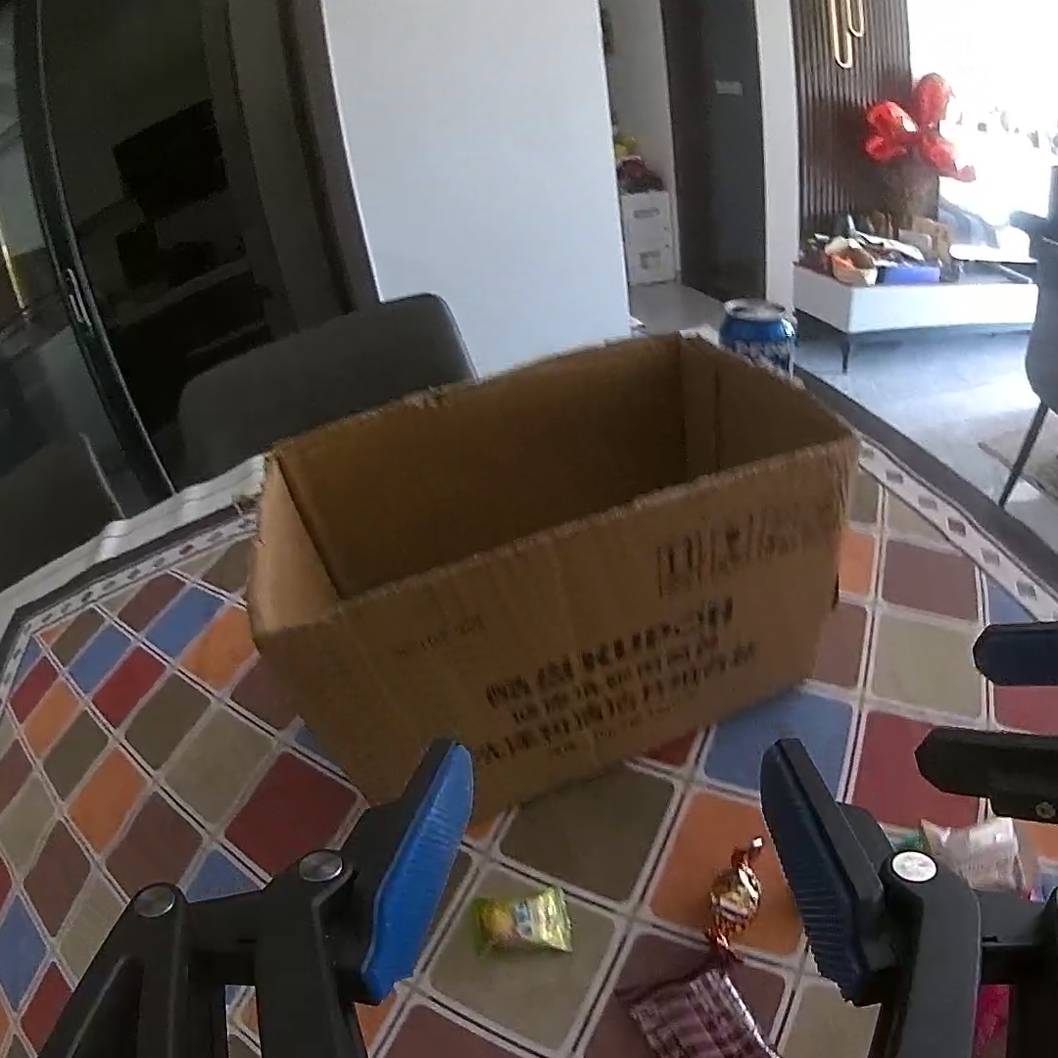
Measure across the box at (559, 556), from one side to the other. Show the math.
Actual size ≈ 20.1 cm
Edge pixels: (493, 375), (634, 758)
Size in pixels = sqrt((634 - 493)^2 + (758 - 375)^2) = 408 px
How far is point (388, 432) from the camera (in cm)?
27.7
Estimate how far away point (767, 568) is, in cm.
23.0
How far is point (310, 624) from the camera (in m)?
0.163
